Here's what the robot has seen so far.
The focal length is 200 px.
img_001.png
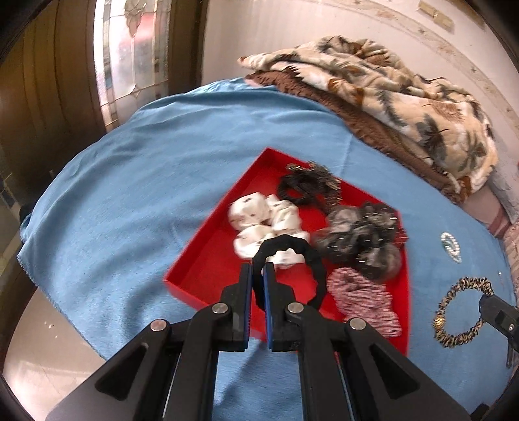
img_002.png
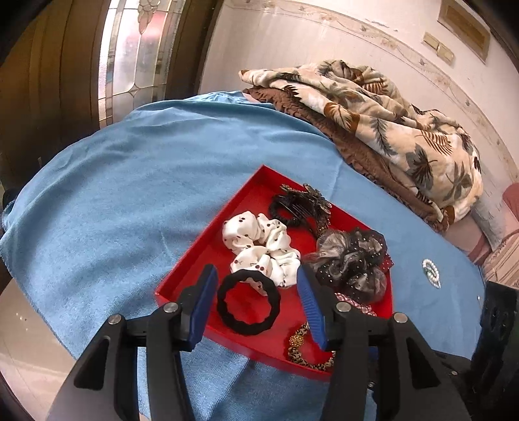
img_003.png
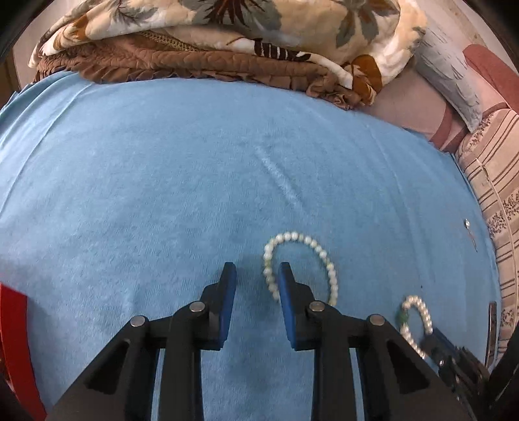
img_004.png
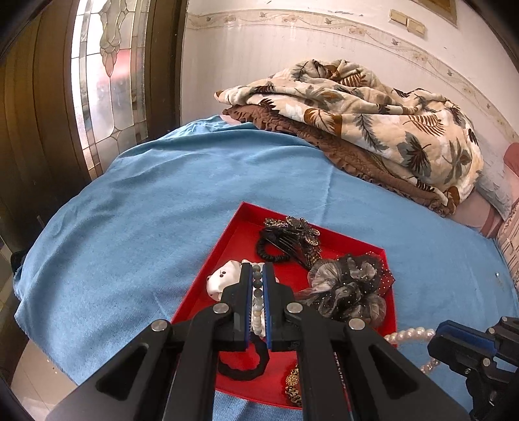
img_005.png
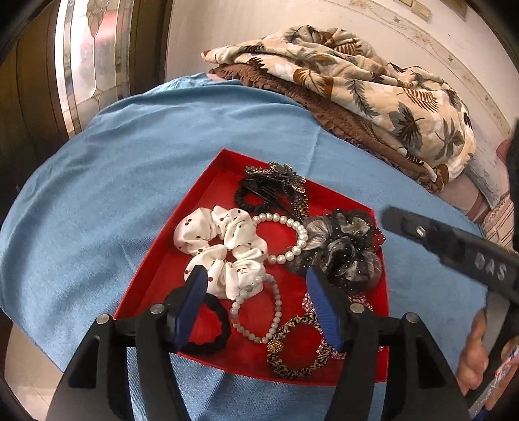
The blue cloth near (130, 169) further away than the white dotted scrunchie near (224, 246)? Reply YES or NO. YES
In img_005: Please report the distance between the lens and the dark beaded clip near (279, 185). 0.223 m
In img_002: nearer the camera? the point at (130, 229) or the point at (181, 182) the point at (130, 229)
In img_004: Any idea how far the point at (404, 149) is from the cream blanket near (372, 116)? 0.132 m
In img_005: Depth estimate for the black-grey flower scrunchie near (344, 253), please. 0.165 m
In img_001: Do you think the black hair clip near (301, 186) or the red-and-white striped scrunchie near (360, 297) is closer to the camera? the red-and-white striped scrunchie
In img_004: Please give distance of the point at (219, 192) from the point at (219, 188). 0.015 m
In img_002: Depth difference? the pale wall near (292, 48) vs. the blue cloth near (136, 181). 0.441 m
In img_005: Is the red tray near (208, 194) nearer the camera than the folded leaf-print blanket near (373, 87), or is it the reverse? the red tray
